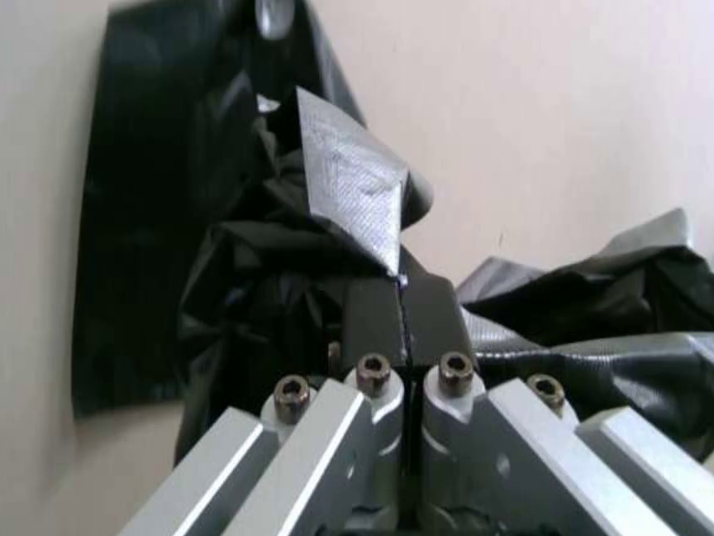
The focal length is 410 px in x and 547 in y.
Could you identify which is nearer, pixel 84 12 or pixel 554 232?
pixel 84 12

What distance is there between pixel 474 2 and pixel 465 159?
16.4 centimetres

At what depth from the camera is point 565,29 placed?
657 mm

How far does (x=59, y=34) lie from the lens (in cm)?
34.7

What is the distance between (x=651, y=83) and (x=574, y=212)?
278 mm

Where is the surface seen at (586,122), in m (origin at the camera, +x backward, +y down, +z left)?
(-0.718, -0.195, -0.410)

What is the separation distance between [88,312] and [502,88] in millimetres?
578

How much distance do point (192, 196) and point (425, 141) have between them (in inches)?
12.26

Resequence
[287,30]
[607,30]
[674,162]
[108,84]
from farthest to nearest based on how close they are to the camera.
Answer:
1. [674,162]
2. [607,30]
3. [287,30]
4. [108,84]

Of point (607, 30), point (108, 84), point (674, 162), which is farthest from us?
point (674, 162)

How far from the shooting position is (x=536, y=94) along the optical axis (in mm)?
647

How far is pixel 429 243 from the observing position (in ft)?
1.917

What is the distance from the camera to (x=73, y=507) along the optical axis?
0.409m

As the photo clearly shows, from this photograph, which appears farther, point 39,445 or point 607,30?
point 607,30

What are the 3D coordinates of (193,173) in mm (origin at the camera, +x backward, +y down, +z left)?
(-393, -70, 161)

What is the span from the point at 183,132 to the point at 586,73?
0.669 m

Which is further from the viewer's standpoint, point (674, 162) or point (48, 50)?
point (674, 162)

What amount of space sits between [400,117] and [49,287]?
41.3 centimetres

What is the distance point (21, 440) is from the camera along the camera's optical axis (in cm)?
37.9

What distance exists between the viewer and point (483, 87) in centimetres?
59.0

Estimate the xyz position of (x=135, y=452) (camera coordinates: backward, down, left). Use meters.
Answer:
(-0.431, 0.149, 0.238)

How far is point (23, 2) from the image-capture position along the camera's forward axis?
33.3cm

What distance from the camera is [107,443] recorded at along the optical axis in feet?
1.364
